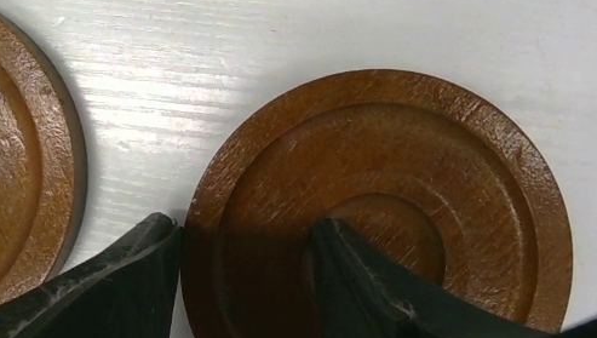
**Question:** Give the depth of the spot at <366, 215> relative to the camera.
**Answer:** 14.6 centimetres

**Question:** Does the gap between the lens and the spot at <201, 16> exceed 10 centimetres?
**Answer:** yep

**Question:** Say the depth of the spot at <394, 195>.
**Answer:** 14.5 centimetres

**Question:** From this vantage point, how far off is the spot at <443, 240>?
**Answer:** 14.7 centimetres

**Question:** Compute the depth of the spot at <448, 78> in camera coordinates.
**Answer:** 15.7 centimetres

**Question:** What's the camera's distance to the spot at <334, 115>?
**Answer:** 14.2 centimetres

